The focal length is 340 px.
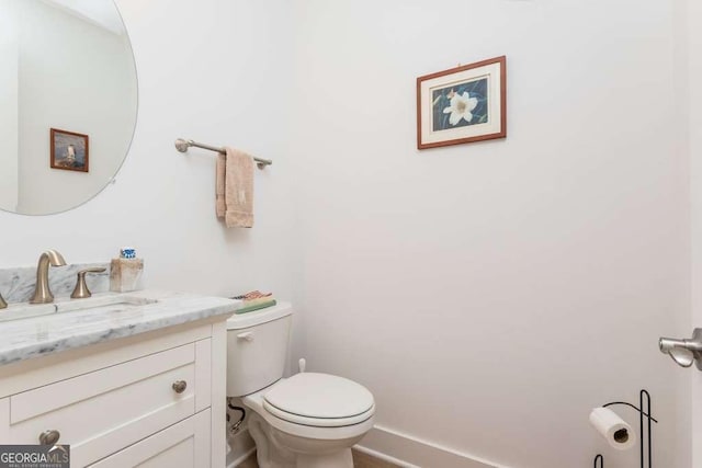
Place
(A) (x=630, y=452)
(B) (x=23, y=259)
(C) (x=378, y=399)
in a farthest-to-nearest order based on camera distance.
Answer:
(C) (x=378, y=399)
(A) (x=630, y=452)
(B) (x=23, y=259)

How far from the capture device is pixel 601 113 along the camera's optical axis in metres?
1.23

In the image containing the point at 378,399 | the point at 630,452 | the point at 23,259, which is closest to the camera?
the point at 23,259

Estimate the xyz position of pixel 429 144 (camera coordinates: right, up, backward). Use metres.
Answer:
(0.36, 0.41, -1.55)

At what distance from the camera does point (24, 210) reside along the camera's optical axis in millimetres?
1002

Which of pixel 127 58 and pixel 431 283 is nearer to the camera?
pixel 127 58

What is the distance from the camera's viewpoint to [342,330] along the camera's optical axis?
182 centimetres

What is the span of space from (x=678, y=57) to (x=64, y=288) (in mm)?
2014

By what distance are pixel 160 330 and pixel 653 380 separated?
1.55m

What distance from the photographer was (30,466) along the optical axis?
25.2 inches

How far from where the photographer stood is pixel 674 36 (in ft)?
3.66

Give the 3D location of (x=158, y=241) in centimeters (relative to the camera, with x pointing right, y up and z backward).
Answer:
(-74, -3, -131)

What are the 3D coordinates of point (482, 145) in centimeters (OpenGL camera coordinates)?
(56, 38, -145)

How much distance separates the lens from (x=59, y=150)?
1.10 meters

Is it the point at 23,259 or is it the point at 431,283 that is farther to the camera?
the point at 431,283

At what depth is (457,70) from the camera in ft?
4.85

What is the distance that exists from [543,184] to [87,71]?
5.58 ft

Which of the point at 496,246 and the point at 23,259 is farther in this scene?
the point at 496,246

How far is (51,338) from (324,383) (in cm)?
101

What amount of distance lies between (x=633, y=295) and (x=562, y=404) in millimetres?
483

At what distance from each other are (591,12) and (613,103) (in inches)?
13.8

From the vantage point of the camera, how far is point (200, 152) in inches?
57.7

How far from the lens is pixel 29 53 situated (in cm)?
103
